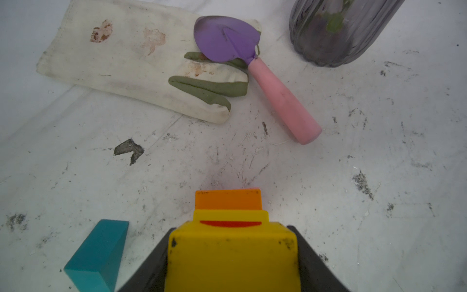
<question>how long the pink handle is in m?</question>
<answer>0.101 m</answer>
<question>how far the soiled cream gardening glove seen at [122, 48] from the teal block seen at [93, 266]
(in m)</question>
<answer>0.218 m</answer>
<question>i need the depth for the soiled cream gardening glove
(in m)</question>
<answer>0.206 m</answer>
